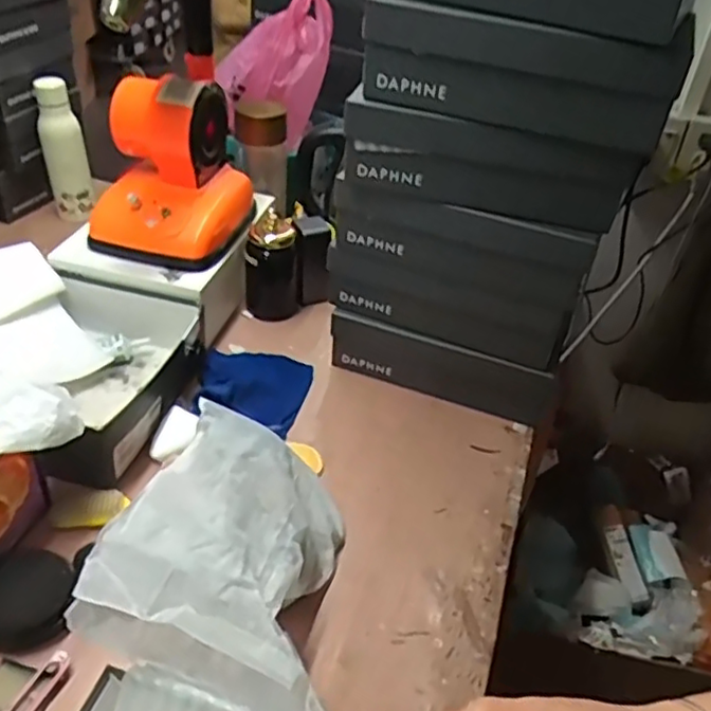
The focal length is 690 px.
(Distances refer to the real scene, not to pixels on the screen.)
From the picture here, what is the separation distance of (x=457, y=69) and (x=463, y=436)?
439 millimetres

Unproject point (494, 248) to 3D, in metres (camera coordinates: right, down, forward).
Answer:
(0.154, -0.119, 0.768)

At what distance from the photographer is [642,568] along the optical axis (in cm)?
120.0

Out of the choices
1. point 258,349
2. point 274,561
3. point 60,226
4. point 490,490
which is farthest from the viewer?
point 60,226

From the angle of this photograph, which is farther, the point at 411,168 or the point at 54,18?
the point at 54,18

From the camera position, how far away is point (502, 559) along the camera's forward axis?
2.452ft

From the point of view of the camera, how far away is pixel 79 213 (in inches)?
46.60

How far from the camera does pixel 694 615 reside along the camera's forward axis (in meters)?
1.03

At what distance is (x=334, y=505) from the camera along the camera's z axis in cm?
77.6

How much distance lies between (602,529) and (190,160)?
90.2cm

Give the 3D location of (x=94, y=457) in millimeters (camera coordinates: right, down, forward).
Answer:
(-281, 110, 749)

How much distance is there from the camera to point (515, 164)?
719 mm

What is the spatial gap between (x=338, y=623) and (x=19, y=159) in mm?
879

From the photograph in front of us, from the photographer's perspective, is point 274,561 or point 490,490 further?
point 490,490

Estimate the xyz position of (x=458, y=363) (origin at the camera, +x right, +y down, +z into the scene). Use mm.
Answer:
(132, 10, 891)

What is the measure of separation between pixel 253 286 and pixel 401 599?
49.9 centimetres

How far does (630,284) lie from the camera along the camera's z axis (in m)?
1.11

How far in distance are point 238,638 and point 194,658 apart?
0.214ft

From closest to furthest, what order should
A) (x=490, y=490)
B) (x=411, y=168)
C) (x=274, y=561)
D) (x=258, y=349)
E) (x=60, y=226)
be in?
1. (x=274, y=561)
2. (x=411, y=168)
3. (x=490, y=490)
4. (x=258, y=349)
5. (x=60, y=226)

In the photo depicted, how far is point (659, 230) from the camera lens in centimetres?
104.8

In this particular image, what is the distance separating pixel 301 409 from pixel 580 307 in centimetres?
52.5

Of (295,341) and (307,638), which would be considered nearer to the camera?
(307,638)

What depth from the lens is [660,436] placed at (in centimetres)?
130.5
